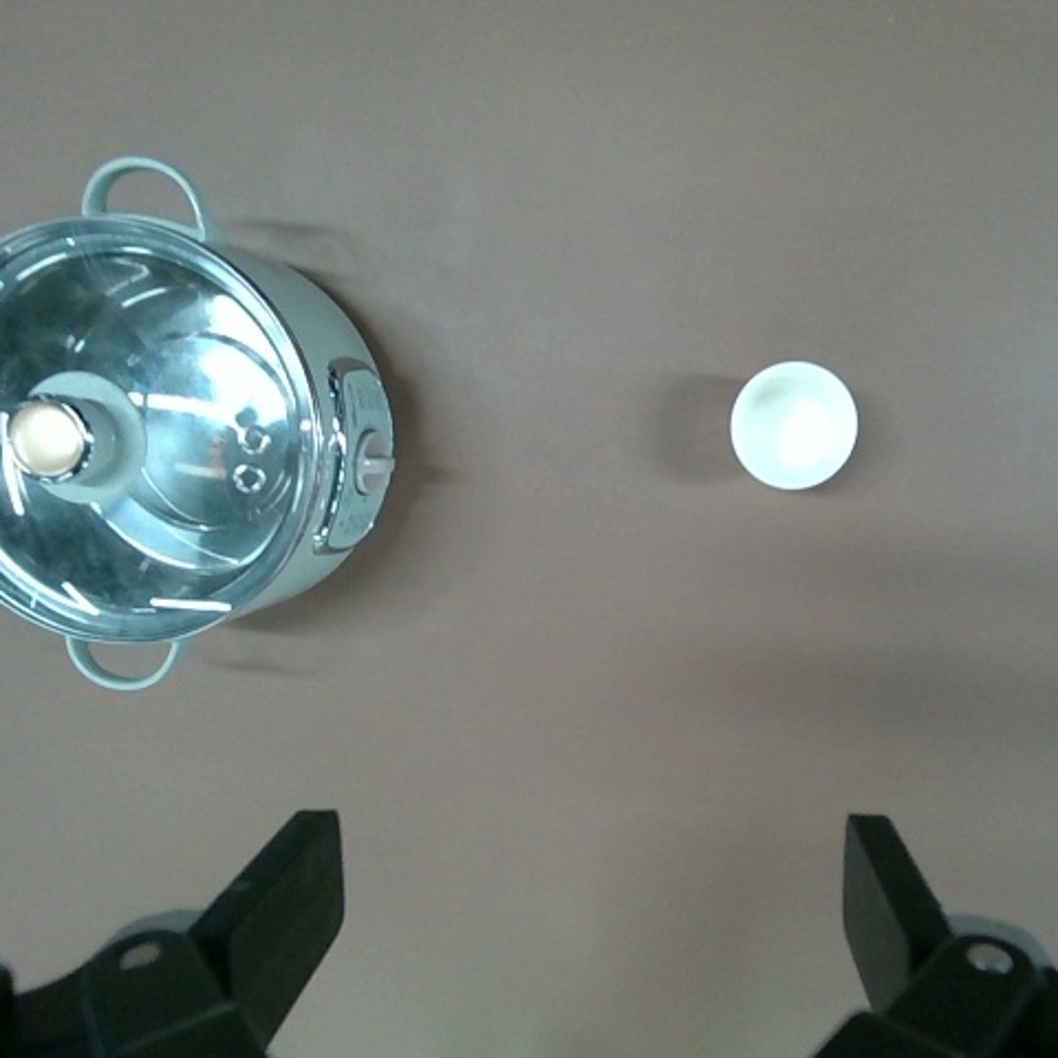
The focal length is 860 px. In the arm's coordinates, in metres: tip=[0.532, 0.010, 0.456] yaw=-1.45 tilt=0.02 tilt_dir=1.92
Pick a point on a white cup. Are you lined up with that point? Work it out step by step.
White cup: pixel (794, 417)
Spot straight below the gripper: (648, 565)
Error right in the image ≈ 0.098 m
Error up in the image ≈ 0.101 m
Image right, in the arm's axes = (cos(yaw), sin(yaw)) = (cos(-1.45), sin(-1.45)) = (0.121, -0.993)
Image up, in the arm's axes = (-sin(yaw), cos(yaw)) = (0.993, 0.121)
Move = error right × image right + error up × image up = 0.098 × (0.121, -0.993) + 0.101 × (0.993, 0.121) = (0.112, -0.085) m
Target = tip + move = (0.532, 0.010) + (0.112, -0.085) = (0.644, -0.075) m
Distance to move = √(0.112² + (-0.085)²) = 0.141 m
Lined up (within 0.02 m)? 0.141 ≥ 0.02, so no
